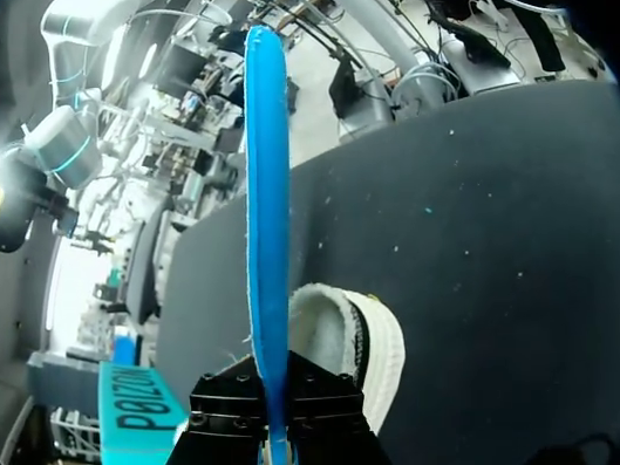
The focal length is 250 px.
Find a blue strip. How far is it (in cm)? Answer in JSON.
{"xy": [266, 127], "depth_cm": 5.7}
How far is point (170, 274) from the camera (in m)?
0.628
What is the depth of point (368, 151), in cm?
19.0
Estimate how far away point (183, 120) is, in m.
1.982
